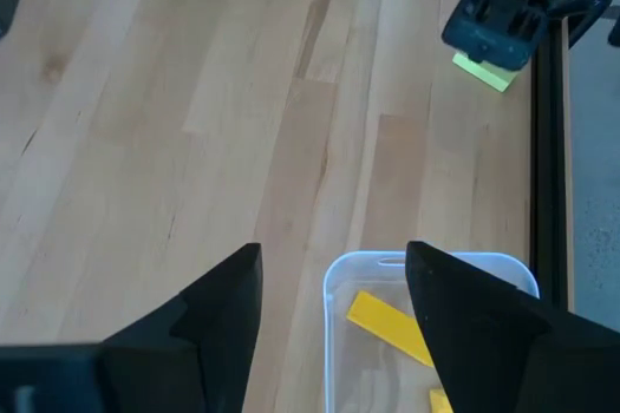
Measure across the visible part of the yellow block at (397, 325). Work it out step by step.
Actual size ≈ 2.5 cm
Opposite edges: (388, 341), (404, 314)
Size in the image = sqrt((404 - 388)^2 + (341 - 314)^2) = 31 px
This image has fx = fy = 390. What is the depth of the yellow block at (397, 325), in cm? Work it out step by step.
Distance from the camera = focal length * actual size / size in the image = 390 * 2.5 / 31 = 31.5 cm
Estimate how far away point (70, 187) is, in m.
0.358
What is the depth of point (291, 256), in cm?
33.5
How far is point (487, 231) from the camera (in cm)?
33.9
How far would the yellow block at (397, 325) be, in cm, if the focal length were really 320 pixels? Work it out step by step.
Distance from the camera = focal length * actual size / size in the image = 320 * 2.5 / 31 = 25.8 cm
